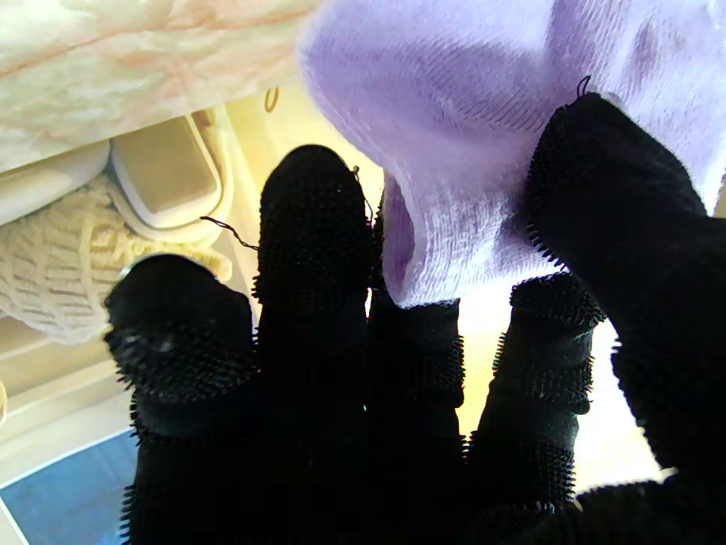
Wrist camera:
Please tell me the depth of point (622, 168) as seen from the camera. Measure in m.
Roughly 0.067 metres
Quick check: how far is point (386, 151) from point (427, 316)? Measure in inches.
Roughly 1.9 inches
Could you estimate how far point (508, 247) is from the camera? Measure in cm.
Roughly 9.4 centimetres
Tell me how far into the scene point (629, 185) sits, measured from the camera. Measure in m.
Roughly 0.065 metres
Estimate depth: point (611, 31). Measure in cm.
Roughly 9.5 centimetres
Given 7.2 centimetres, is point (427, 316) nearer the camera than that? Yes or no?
No
